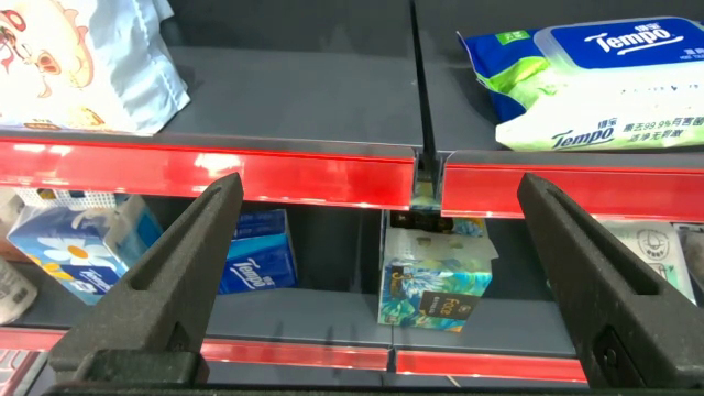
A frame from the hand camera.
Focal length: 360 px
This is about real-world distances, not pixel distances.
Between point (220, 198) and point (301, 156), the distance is 13.2 centimetres.
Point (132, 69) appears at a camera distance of 22.6 centimetres.
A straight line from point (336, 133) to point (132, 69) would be 13.4 centimetres long.
